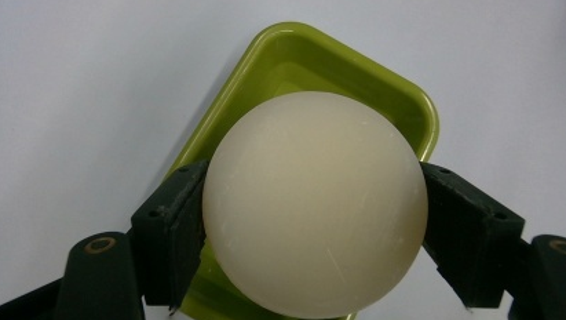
depth from camera for the ball near column 316, row 203
Use cm. Tell me briefly.
=> Looks like 7.6 cm.
